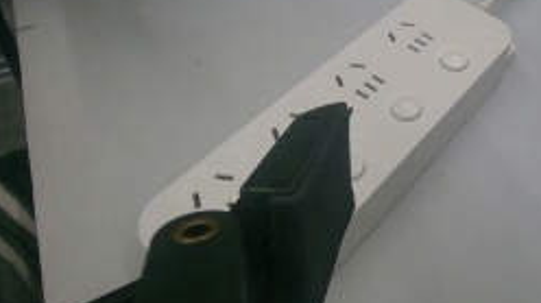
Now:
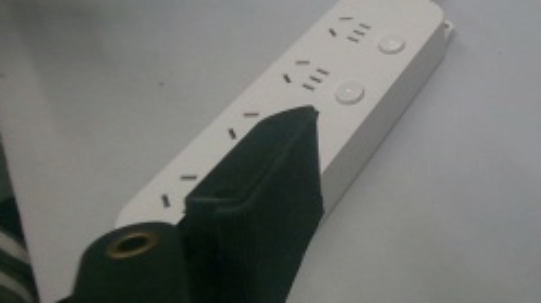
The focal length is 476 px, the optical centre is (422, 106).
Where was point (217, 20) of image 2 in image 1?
[264, 3]
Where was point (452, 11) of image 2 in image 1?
[516, 33]
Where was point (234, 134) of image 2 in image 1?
[277, 133]
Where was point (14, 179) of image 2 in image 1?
[31, 144]
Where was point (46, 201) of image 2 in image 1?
[63, 174]
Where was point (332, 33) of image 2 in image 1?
[392, 39]
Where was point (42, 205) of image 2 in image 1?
[57, 178]
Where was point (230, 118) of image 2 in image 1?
[275, 117]
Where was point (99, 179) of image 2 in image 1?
[121, 158]
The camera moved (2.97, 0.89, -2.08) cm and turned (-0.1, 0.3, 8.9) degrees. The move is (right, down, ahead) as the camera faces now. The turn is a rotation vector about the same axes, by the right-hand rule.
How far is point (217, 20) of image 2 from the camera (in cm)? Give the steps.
Match in image 1: (264, 3)
Lens distortion: small
Without the rotation = (264, 3) rotated by (0.1, -0.3, -8.9) degrees = (247, 28)
Disparity in x = 247 - 217 = 30 px
Pixels from centre = 247 - 422 = -175 px
Depth = (focal length * move right - pixels from centre * move ahead) / disparity = (476 * 2.97 - (-175) * (-2.08)) / 30 = (1413.72 - 364) / 30 = 1049.72 / 30 = 35.0 cm
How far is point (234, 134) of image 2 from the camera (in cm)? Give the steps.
Match in image 1: (277, 133)
Lens distortion: small
Without the rotation = (277, 133) rotated by (0.1, -0.3, -8.9) degrees = (280, 155)
Disparity in x = 280 - 234 = 46 px
Pixels from centre = 280 - 422 = -142 px
Depth = (focal length * move right - pixels from centre * move ahead) / disparity = (476 * 2.97 - (-142) * (-2.08)) / 46 = (1413.72 - 295.36) / 46 = 1118.36 / 46 = 24.3 cm
